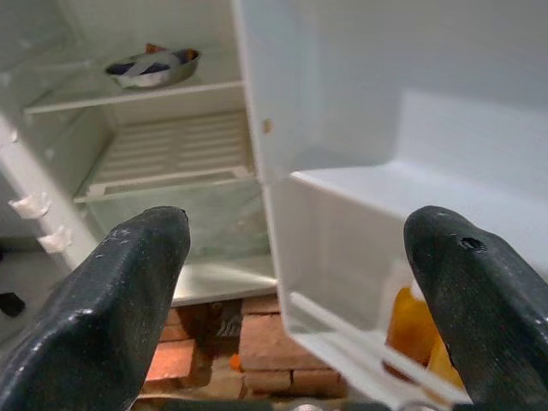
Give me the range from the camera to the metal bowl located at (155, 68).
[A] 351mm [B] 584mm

B

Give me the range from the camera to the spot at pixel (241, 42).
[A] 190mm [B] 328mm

B

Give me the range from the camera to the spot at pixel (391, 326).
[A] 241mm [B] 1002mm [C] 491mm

C

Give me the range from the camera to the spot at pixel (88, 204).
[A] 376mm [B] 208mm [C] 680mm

C

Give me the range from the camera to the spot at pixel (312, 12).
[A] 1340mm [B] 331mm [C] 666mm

B

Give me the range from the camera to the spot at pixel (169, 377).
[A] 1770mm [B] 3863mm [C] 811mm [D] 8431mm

C

